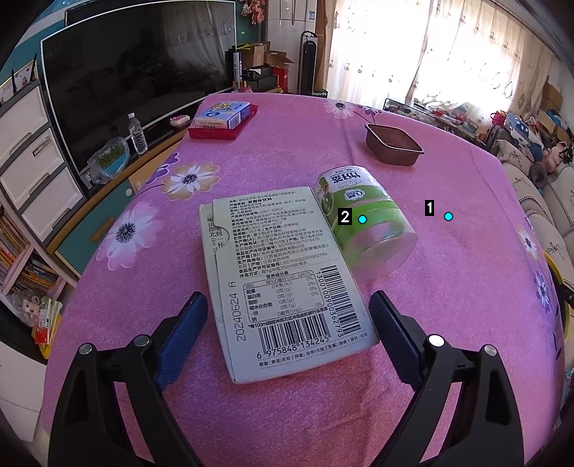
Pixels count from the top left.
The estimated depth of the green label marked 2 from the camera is five inches.
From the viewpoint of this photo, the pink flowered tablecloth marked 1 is eight inches away.
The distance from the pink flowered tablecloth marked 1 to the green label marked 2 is six inches.
